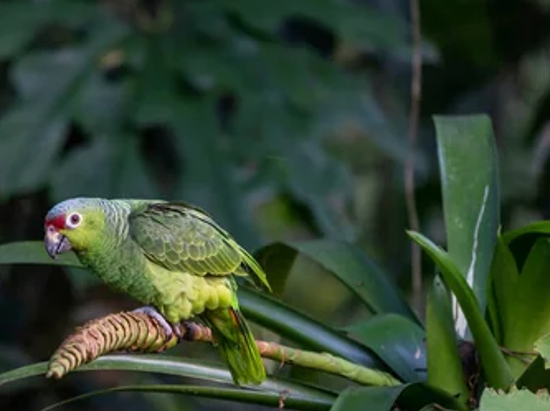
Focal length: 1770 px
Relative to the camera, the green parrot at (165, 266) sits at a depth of 196 cm.
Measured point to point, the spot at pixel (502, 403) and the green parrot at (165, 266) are 41 cm apart.
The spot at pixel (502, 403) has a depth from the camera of 197 cm.
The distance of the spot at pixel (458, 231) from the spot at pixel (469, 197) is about 6 cm.
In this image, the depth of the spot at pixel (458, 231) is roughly 233 cm.
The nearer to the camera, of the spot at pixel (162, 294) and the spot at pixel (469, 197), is the spot at pixel (162, 294).
